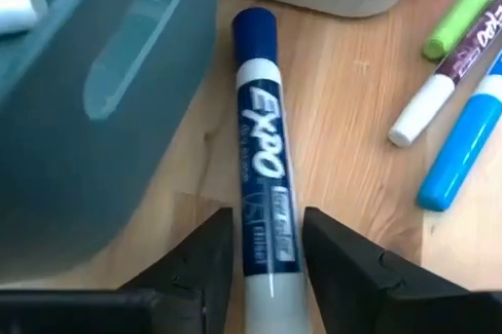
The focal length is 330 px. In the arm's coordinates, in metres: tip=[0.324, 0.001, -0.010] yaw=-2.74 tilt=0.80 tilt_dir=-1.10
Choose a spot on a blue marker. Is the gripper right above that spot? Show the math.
Blue marker: at (259, 174)
Going straight down, the gripper lands at: (270, 224)
Error right in the image ≈ -0.003 m
Error up in the image ≈ 0.012 m
Image right, in the arm's axes = (cos(yaw), sin(yaw)) = (cos(-2.74), sin(-2.74)) = (-0.920, -0.391)
Image up, in the arm's axes = (-sin(yaw), cos(yaw)) = (0.391, -0.920)
Move = error right × image right + error up × image up = -0.003 × (-0.920, -0.391) + 0.012 × (0.391, -0.920) = (0.007, -0.010) m
Goal = tip + move = (0.324, 0.001) + (0.007, -0.010) = (0.331, -0.009) m
Distance to move = √(0.007² + (-0.010)²) = 0.012 m
Lined up (within 0.02 m)? 0.012 < 0.02, so yes
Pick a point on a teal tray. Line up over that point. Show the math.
Teal tray: at (43, 112)
Going straight down, the gripper lands at: (270, 224)
Error right in the image ≈ -0.044 m
Error up in the image ≈ 0.007 m
Image right, in the arm's axes = (cos(yaw), sin(yaw)) = (cos(-2.74), sin(-2.74)) = (-0.920, -0.391)
Image up, in the arm's axes = (-sin(yaw), cos(yaw)) = (0.391, -0.920)
Move = error right × image right + error up × image up = -0.044 × (-0.920, -0.391) + 0.007 × (0.391, -0.920) = (0.043, 0.011) m
Goal = tip + move = (0.324, 0.001) + (0.043, 0.011) = (0.367, 0.012) m
Distance to move = √(0.043² + 0.011²) = 0.044 m
Lined up to begin with (within 0.02 m)? 0.044 ≥ 0.02, so no
